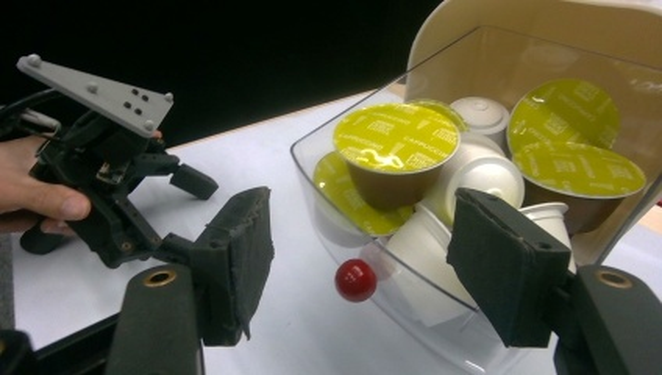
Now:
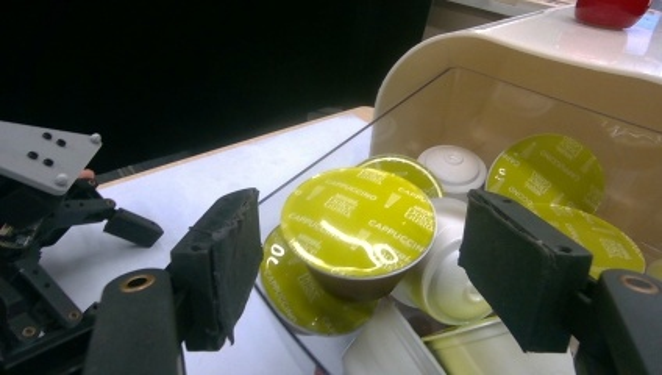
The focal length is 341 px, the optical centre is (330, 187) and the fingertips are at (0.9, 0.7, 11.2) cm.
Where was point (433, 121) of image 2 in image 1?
[462, 76]
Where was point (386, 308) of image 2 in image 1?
[416, 211]
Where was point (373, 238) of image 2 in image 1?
[407, 148]
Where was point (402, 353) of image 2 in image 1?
[430, 240]
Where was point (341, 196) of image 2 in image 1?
[381, 122]
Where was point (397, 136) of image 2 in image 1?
[428, 91]
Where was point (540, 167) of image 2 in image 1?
[558, 110]
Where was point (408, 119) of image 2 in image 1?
[438, 73]
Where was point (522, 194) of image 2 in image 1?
[541, 134]
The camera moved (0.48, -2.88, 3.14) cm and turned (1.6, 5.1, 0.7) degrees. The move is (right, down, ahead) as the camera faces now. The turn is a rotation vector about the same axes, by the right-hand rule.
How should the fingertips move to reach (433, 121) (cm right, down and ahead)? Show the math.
Match in image 1: (462, 76)
Lens distortion: small
Corrected for the turn = (462, 76) rotated by (-1.6, -5.1, -0.7) degrees = (426, 88)
Disparity in y = 88 - 121 = -33 px
Pixels from centre = 88 - 187 = -99 px
Depth = (focal length · move down - pixels from centre · move ahead) / disparity = (341 · (-2.88) - (-99) · 3.14) / (-33) = (-982.08 - (-310.86)) / (-33) = -671.22 / (-33) = 20.3 cm
Right of the camera = (x - centre x) · depth / focal length = (433 - 330) · 20.3 / 341 = 6.1 cm
Down from the camera = (y - centre y) · depth / focal length = (121 - 187) · 20.3 / 341 = -3.9 cm
From the fingertips = (right, down, depth) - fingertips = (6.1, -3.9, 20.3) - (0.9, 0.7, 11.2) = (5.2, -4.6, 9.1) cm
Between the fingers? no
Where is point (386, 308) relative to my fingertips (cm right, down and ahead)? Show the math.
Match in image 1: (416, 211)
Lens distortion: small
Corrected for the turn = (416, 211) rotated by (-1.6, -5.1, -0.7) degrees = (385, 219)
Disparity in y = 219 - 308 = -89 px
Pixels from centre = 219 - 187 = 32 px
Depth = (focal length · move down - pixels from centre · move ahead) / disparity = (341 · (-2.88) - 32 · 3.14) / (-89) = (-982.08 - 100.48) / (-89) = -1082.56 / (-89) = 12.2 cm
Right of the camera = (x - centre x) · depth / focal length = (386 - 330) · 12.2 / 341 = 2.0 cm
Down from the camera = (y - centre y) · depth / focal length = (308 - 187) · 12.2 / 341 = 4.3 cm
From the fingertips = (right, down, depth) - fingertips = (2.0, 4.3, 12.2) - (0.9, 0.7, 11.2) = (1.1, 3.6, 1.0) cm
Between the fingers? no
